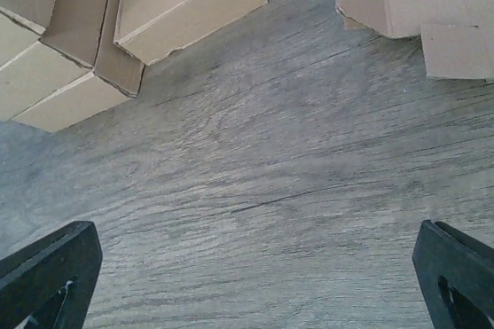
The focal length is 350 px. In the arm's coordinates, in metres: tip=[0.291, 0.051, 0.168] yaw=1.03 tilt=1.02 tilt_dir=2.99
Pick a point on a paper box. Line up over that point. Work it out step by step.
Paper box: pixel (11, 2)
Going straight down, the gripper lands at: (391, 270)
Error right in the image ≈ -0.259 m
Error up in the image ≈ 0.221 m
Image right, in the arm's axes = (cos(yaw), sin(yaw)) = (cos(1.03), sin(1.03)) = (0.515, 0.857)
Image up, in the arm's axes = (-sin(yaw), cos(yaw)) = (-0.857, 0.515)
Move = error right · image right + error up · image up = -0.259 · (0.515, 0.857) + 0.221 · (-0.857, 0.515) = (-0.323, -0.108) m
New position = tip + move = (0.291, 0.051) + (-0.323, -0.108) = (-0.032, -0.057) m
Length of the move = √((-0.323)² + (-0.108)²) = 0.341 m
Already lined up (within 0.02 m)? 0.341 ≥ 0.02, so no
